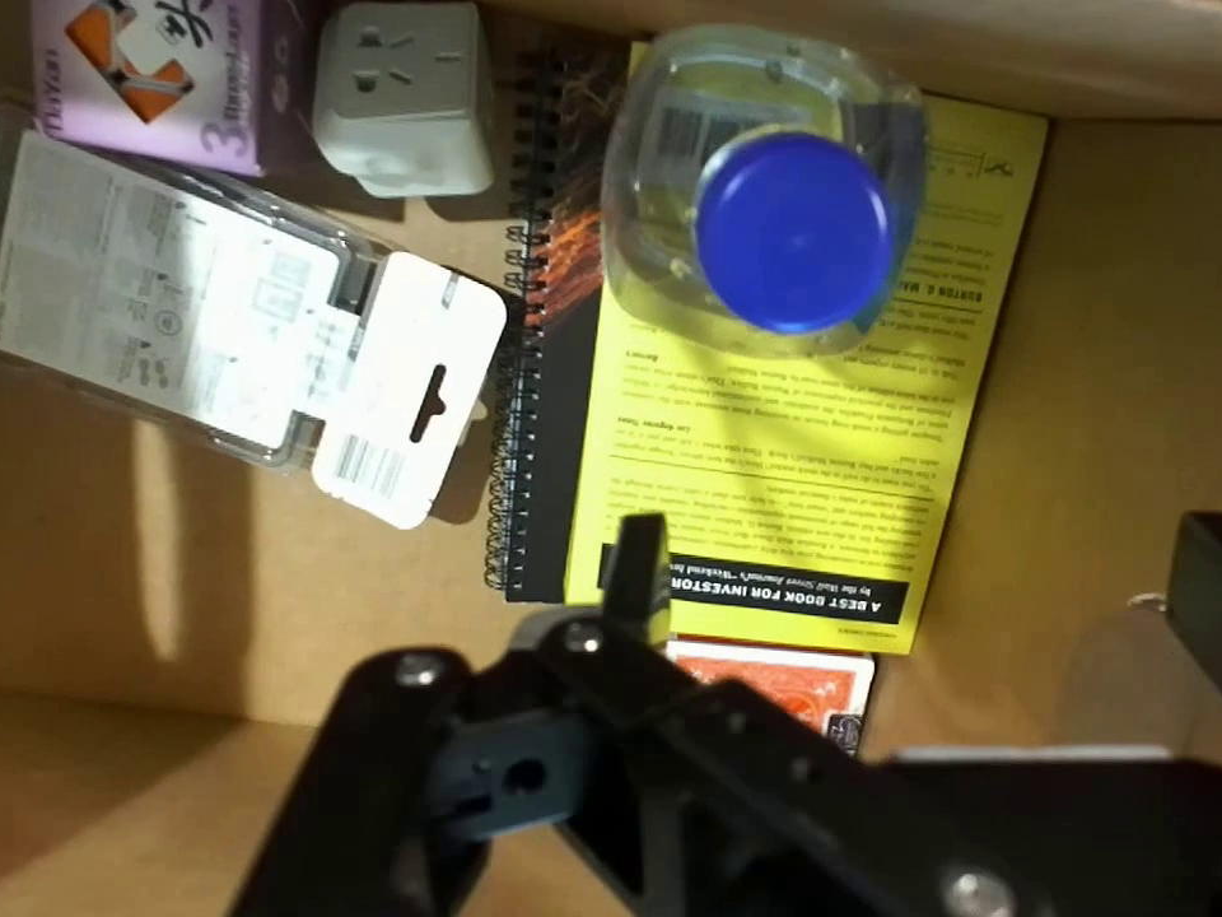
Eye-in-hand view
<question>Tell me the distance from the viewpoint to the purple carton. Answer in centimeters. A rough figure will do.</question>
<answer>27</answer>
<question>Where in the image can you see a blue cap?</question>
<answer>(796, 234)</answer>
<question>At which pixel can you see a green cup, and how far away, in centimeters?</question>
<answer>Not in view.</answer>
<question>Find the white plug adapter. Give the pixel, then the depth in centimeters.</question>
<answer>(402, 96), 28 cm</answer>
